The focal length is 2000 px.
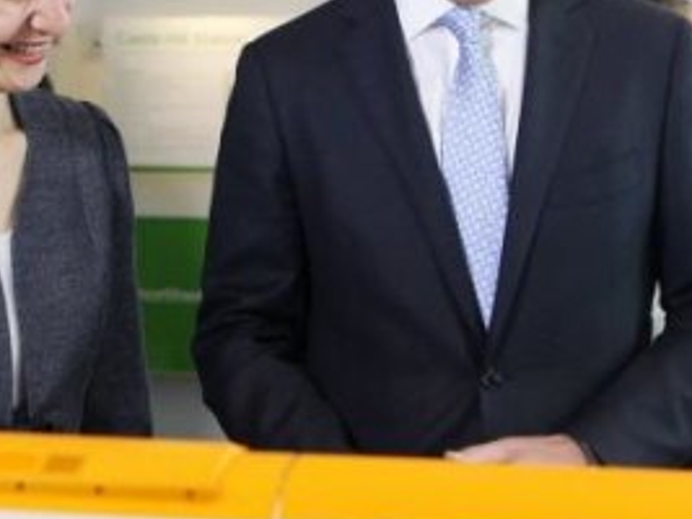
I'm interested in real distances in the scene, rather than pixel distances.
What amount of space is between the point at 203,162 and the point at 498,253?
3.28m

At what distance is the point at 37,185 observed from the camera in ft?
6.77

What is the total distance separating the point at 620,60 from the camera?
7.20 ft

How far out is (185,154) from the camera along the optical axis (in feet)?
17.7

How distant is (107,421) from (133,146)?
3.30 m

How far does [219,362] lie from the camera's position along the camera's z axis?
86.8 inches

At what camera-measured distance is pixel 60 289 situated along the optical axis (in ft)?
6.63

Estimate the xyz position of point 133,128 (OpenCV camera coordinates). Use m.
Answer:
(-0.58, -0.35, 5.42)

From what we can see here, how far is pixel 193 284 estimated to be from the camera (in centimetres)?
540

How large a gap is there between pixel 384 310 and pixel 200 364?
235 millimetres

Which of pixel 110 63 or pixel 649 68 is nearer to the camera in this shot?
pixel 649 68

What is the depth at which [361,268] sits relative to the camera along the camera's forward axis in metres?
2.18

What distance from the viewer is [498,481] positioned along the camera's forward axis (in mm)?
1328

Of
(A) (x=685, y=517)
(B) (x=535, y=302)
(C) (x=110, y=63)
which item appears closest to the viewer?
(A) (x=685, y=517)

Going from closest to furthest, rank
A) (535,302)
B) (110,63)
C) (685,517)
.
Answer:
(685,517) < (535,302) < (110,63)

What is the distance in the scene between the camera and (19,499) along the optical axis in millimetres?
1326

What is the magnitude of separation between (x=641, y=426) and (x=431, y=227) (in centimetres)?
30

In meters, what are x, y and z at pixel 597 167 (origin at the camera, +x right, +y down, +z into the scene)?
(0.27, -0.10, 2.14)

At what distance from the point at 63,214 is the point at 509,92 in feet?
1.66

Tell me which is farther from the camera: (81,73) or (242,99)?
(81,73)

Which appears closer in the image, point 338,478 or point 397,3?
point 338,478

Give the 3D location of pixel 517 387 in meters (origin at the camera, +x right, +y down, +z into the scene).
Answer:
(0.18, 0.14, 2.14)

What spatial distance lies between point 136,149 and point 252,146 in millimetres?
3183
